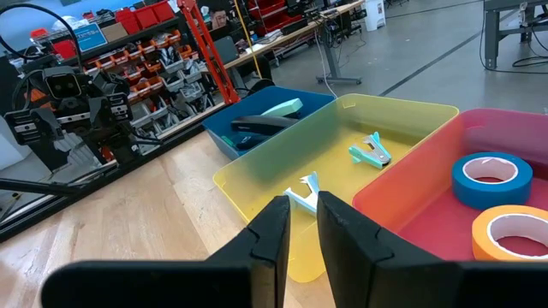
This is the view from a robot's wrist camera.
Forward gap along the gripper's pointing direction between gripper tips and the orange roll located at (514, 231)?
Around 8.7 cm
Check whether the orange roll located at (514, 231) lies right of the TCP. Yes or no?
Yes
